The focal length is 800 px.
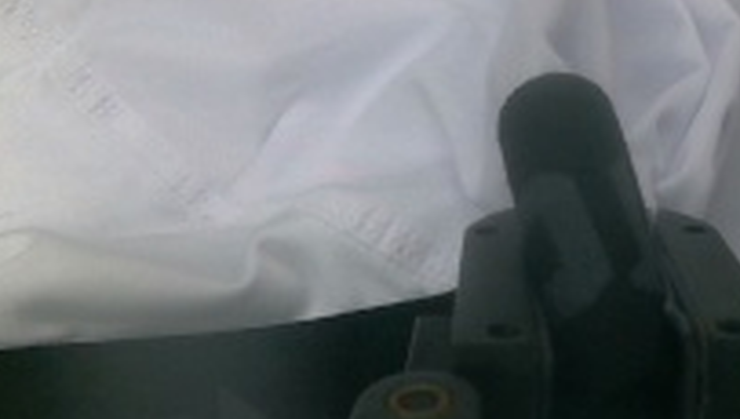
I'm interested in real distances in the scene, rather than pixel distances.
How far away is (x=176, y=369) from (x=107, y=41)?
0.093m

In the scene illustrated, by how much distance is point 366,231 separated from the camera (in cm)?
12.7

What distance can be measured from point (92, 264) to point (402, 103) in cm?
5.7

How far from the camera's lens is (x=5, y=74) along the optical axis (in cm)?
18.4

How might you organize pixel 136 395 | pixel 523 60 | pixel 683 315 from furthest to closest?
pixel 523 60, pixel 136 395, pixel 683 315

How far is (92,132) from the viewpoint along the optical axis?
0.168 meters

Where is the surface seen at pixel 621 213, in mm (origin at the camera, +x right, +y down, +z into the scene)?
(28, 0, 85)

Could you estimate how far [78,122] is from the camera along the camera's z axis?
0.172m

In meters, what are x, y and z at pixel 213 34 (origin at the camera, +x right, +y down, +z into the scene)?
(-0.031, -0.036, 0.171)

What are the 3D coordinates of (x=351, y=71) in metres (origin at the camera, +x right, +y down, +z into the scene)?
(-0.003, -0.026, 0.152)

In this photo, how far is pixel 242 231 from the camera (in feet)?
0.448

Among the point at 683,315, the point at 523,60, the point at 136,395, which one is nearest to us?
the point at 683,315

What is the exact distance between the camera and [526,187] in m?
0.092

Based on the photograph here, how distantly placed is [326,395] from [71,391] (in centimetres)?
3.4

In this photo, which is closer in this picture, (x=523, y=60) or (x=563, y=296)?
(x=563, y=296)

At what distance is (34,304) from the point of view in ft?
0.448

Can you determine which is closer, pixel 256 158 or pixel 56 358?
pixel 56 358

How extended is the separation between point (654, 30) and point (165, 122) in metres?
0.094

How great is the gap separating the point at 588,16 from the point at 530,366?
0.292ft

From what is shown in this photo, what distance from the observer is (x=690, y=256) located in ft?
0.267

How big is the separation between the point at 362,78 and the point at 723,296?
0.091 m

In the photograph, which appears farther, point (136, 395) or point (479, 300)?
point (136, 395)

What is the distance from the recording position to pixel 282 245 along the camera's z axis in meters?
0.132
